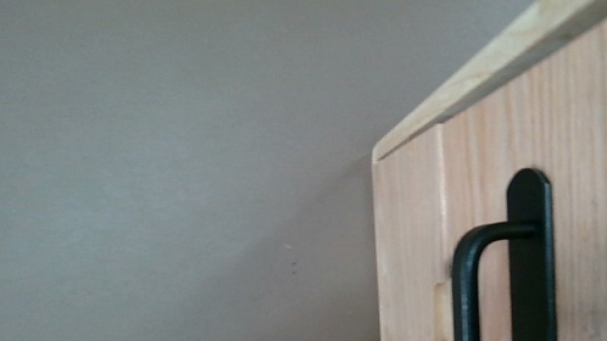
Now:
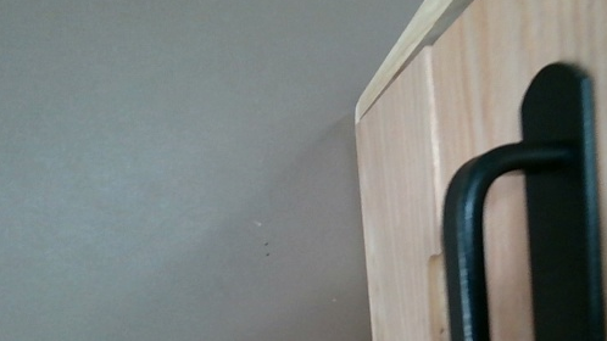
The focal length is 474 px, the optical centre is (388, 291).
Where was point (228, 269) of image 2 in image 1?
[260, 284]
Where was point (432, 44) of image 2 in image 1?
[442, 122]
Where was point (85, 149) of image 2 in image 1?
[146, 181]
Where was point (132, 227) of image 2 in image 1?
[181, 247]
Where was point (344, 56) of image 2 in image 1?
[364, 105]
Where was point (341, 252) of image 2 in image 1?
[357, 272]
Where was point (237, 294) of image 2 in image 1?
[267, 305]
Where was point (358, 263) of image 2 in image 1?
[371, 281]
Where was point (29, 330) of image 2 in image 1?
[94, 332]
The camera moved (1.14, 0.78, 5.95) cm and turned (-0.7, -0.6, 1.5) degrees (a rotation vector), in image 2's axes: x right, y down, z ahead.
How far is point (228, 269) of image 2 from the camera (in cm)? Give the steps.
Match in image 1: (260, 284)
Lens distortion: small
With the camera's turn undone = (260, 284) rotated by (0.7, 0.6, -1.5) degrees = (265, 282)
Shift in x = 265 - 228 = 37 px
Pixels from centre = 265 - 388 = -123 px
Depth = (focal length * move right - pixels from centre * move ahead) / shift = (474 * 1.14 - (-123) * 5.95) / 37 = (540.36 - (-731.85)) / 37 = 1272.21 / 37 = 34.4 cm
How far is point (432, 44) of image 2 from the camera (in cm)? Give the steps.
Match in image 1: (442, 122)
Lens distortion: small
With the camera's turn undone = (442, 122) rotated by (0.7, 0.6, -1.5) degrees = (443, 114)
Shift in y = 114 - 44 = 70 px
Pixels from centre = 114 - 291 = -177 px
Depth = (focal length * move down - pixels from centre * move ahead) / shift = (474 * 0.78 - (-177) * 5.95) / 70 = (369.72 - (-1053.15)) / 70 = 1422.87 / 70 = 20.3 cm
